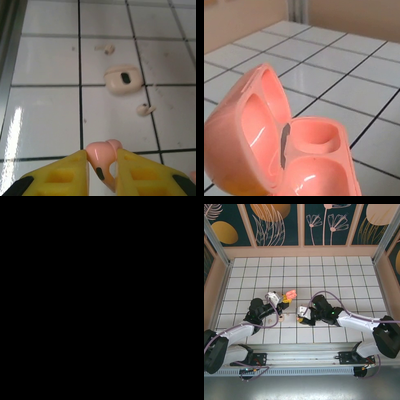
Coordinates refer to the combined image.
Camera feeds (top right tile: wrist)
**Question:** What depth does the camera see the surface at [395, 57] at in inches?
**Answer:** 26

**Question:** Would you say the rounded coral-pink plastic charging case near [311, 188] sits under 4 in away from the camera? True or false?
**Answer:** True.

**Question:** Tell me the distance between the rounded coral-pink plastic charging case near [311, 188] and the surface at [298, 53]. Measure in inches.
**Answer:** 24

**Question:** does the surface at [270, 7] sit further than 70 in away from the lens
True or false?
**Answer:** False.

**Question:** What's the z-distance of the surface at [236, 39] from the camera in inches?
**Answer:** 30

